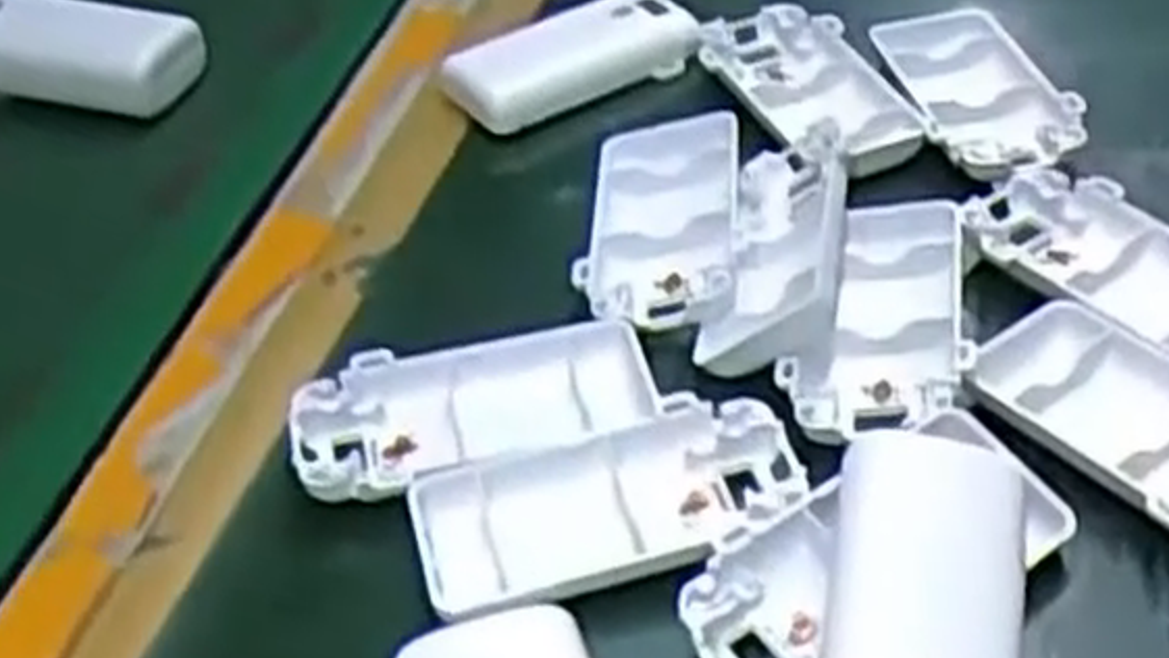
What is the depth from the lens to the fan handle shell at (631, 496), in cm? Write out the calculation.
Edge pixels: (419, 560), (791, 443)
Physical size across the view ≈ 9.6 cm
Size in pixels = √((791 − 419)² + (560 − 443)²) = 390 px
Focal length ≈ 1590 px
Depth = focal length × physical size / size in pixels = 1590 × 9.6 / 390 = 39.1 cm
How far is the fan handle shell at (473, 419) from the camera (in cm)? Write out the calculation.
Edge pixels: (289, 454), (641, 346)
Physical size across the view ≈ 9.7 cm
Size in pixels = √((641 − 289)² + (454 − 346)²) = 368 px
Depth = focal length × physical size / size in pixels = 1590 × 9.7 / 368 = 41.9 cm
